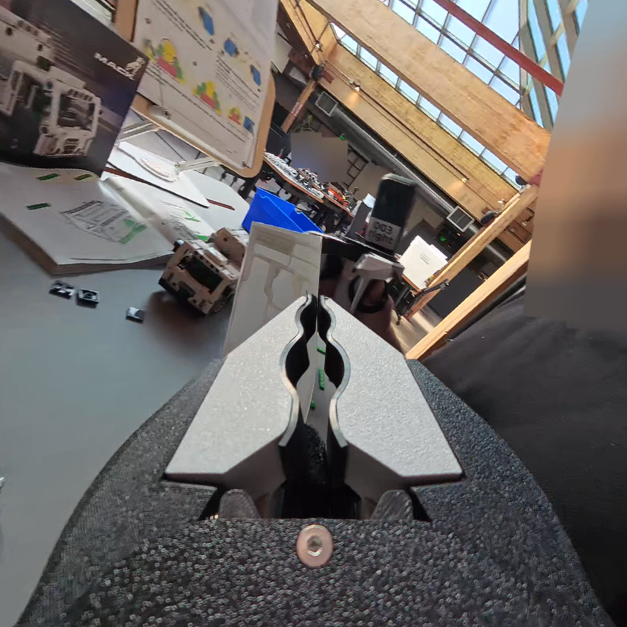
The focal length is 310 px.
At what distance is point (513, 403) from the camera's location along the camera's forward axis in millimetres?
287

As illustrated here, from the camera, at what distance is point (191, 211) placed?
0.658 metres

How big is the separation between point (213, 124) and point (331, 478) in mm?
669

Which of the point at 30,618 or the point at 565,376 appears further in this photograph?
the point at 565,376

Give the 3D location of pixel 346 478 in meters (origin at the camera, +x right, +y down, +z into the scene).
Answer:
(0.009, 0.042, 0.074)

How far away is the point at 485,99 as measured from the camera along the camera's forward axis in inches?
191.18

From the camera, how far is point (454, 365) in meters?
0.367

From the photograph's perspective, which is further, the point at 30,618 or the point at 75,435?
the point at 75,435

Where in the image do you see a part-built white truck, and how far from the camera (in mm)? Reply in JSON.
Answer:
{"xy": [199, 276], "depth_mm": 388}

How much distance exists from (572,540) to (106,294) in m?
0.460

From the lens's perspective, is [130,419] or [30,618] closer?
[30,618]

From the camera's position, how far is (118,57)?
415 mm

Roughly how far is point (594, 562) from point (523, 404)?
122 mm

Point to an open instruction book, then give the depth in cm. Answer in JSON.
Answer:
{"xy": [73, 225], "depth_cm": 37.5}

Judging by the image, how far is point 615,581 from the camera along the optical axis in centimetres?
18.0

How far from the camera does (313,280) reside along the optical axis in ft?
0.579

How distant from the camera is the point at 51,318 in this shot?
0.883 feet

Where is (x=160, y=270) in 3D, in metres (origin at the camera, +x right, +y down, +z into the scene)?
(-0.209, -0.056, 0.430)

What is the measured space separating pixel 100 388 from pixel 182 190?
0.585 meters
